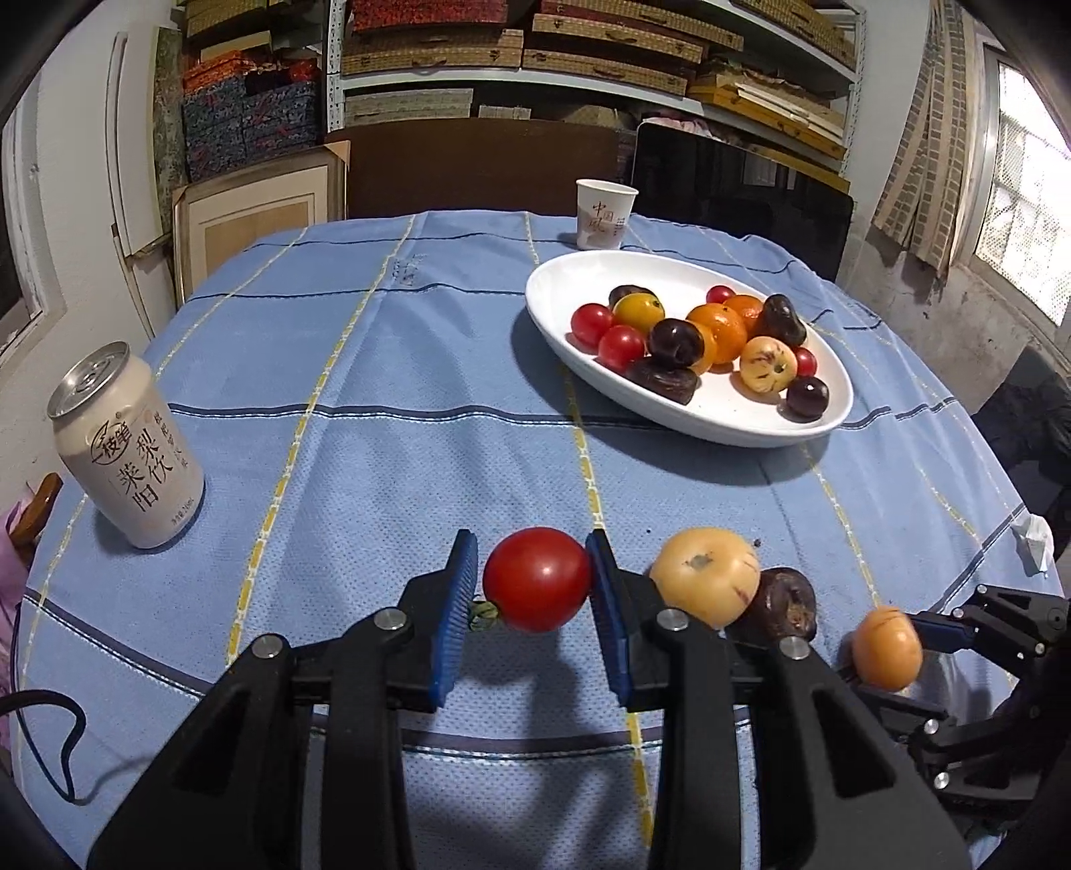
From the camera's viewpoint, the farther of the paper cup seen at (604, 203) and the white plate seen at (753, 430) is the paper cup.
In reality, the red tomato seen at (537, 575) is 29 mm wide.
The camera sees the red tomato seen at (537, 575) at a depth of 102 mm.
